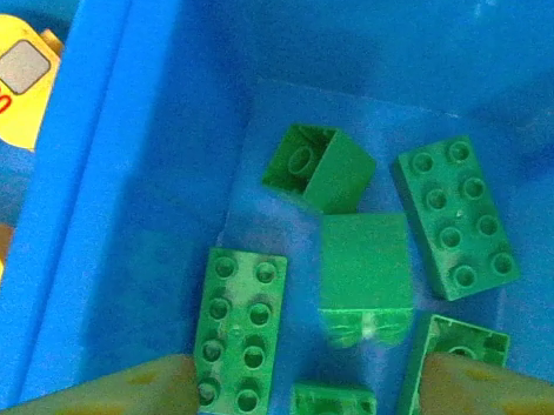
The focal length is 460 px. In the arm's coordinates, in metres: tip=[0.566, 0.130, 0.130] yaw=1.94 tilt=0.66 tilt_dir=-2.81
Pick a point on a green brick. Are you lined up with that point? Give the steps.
Green brick: at (244, 283)
Spot straight below the gripper: (300, 336)
Gap right in the image ≈ -0.022 m
Gap up in the image ≈ 0.023 m
Image right, in the arm's axes = (cos(yaw), sin(yaw)) = (cos(1.94), sin(1.94)) = (-0.361, 0.933)
Image up, in the arm's axes = (-sin(yaw), cos(yaw)) = (-0.933, -0.361)
Move = gap right × image right + gap up × image up = -0.022 × (-0.361, 0.933) + 0.023 × (-0.933, -0.361) = (-0.014, -0.029) m
Target = tip + move = (0.566, 0.130) + (-0.014, -0.029) = (0.552, 0.101) m
Length of the move = √((-0.014)² + (-0.029)²) = 0.032 m
Lined up (within 0.02 m)? 0.032 ≥ 0.02, so no
